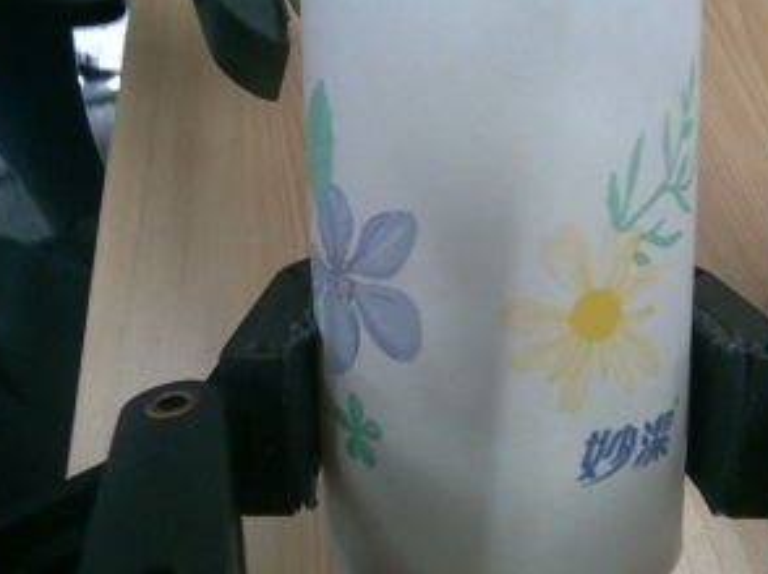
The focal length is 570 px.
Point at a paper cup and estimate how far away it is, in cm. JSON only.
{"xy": [502, 61], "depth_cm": 5.5}
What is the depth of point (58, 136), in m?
0.418
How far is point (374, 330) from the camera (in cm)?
6.6
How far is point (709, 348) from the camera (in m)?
0.073
